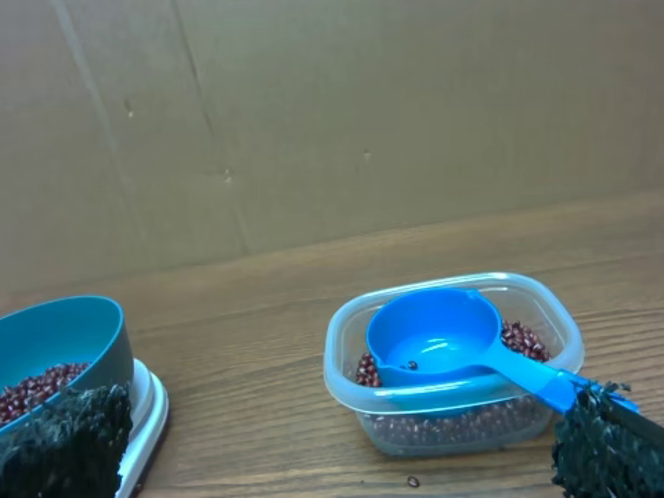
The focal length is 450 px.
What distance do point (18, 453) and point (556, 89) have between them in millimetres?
628

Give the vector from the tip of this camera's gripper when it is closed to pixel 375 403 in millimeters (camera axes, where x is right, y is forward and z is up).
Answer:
(21, 158, -53)

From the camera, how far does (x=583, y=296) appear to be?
1.339ft

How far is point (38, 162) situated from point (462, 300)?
1.954 ft

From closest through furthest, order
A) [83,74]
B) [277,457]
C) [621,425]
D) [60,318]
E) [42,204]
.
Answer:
[621,425] → [277,457] → [60,318] → [83,74] → [42,204]

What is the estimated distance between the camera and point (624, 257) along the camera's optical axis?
45.2cm

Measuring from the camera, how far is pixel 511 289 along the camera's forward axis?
0.328m

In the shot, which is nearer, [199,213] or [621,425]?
[621,425]

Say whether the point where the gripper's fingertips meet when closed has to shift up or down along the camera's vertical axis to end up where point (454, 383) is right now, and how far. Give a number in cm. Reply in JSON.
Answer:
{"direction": "down", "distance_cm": 4.1}

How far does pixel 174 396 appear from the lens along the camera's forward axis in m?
0.404

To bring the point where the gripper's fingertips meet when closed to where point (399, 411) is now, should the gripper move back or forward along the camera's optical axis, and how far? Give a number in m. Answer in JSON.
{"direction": "forward", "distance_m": 0.156}

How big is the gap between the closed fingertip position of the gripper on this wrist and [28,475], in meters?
0.056

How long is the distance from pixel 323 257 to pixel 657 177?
473 mm

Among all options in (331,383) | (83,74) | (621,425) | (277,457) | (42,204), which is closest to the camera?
(621,425)

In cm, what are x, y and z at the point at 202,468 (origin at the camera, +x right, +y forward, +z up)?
(-9.3, 32.6, -15.8)

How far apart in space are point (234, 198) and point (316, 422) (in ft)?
1.220

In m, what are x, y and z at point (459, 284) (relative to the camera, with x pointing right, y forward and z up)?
(0.098, 0.339, -0.027)

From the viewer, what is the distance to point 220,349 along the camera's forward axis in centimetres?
45.6

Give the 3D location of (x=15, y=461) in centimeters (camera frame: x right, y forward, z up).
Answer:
(-4.5, 6.6, -3.1)

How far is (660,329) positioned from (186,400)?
15.78 inches

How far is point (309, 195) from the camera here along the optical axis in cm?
62.4

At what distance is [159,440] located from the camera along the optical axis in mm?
359

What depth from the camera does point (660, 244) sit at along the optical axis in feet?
1.510

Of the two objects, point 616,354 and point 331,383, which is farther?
point 616,354

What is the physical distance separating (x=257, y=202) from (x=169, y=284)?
0.539 feet

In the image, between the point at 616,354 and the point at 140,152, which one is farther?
the point at 140,152

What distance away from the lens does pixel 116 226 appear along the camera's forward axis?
65.5cm
